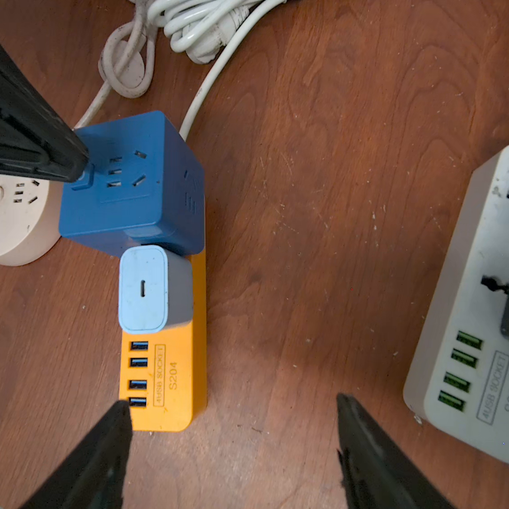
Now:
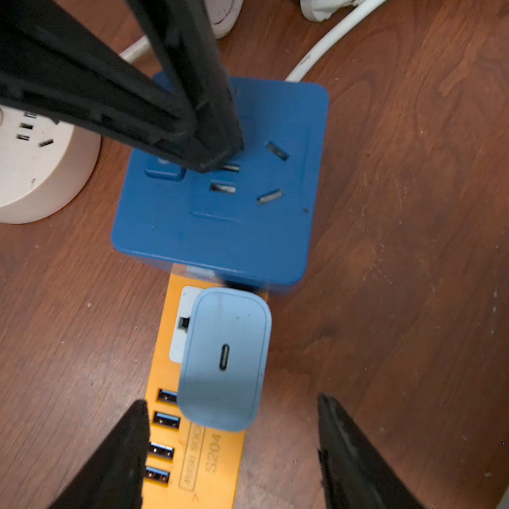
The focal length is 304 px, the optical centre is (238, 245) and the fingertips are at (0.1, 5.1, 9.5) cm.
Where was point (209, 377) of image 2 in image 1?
[136, 303]
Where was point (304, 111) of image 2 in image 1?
[150, 126]
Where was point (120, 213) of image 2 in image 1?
[61, 217]
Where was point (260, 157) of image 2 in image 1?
[131, 160]
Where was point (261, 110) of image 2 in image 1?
[125, 134]
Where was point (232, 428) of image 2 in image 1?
[153, 329]
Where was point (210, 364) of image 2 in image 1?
[135, 295]
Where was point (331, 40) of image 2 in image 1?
[214, 73]
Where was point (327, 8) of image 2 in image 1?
[206, 53]
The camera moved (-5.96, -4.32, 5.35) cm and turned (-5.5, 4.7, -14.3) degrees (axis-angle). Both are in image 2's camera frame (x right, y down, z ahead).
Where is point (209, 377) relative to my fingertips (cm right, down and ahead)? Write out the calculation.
Same point in image 1: (136, 303)
Lens distortion: small
With the camera's turn undone = (136, 303) rotated by (5.5, -4.7, 14.3) degrees = (101, 244)
Parallax in y = 244 − 377 = -133 px
Pixels from centre = 244 − 245 = -1 px
Depth = (focal length × move down − pixels from centre × move ahead) / parallax = (304 × (-4.32) − (-1) × 5.35) / (-133) = (-1313.28 − (-5.35)) / (-133) = -1307.93 / (-133) = 9.8 cm
Right of the camera ≈ -0.9 cm
Down from the camera ≈ 4.0 cm
Offset = (right, down, depth) − fingertips = (-0.9, 4.0, 9.8) − (0.1, 5.1, 9.5) = (-1.0, -1.1, 0.3) cm
Would closing now pinch that exact spot? maybe
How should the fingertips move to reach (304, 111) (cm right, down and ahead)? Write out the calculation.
Same point in image 1: (150, 126)
Lens distortion: small
With the camera's turn undone = (150, 126) rotated by (5.5, -4.7, 14.3) degrees = (156, 65)
Parallax in x = 156 − 304 = -148 px
Pixels from centre = 156 − 238 = -82 px
Depth = (focal length × move right − pixels from centre × move ahead) / parallax = (304 × (-5.96) − (-82) × 5.35) / (-148) = (-1811.84 − (-438.7)) / (-148) = -1373.14 / (-148) = 9.3 cm
Right of the camera ≈ 2.0 cm
Down from the camera ≈ -3.8 cm
Offset = (right, down, depth) − fingertips = (2.0, -3.8, 9.3) − (0.1, 5.1, 9.5) = (1.9, -8.9, -0.2) cm
Would closing now pinch that exact spot? no
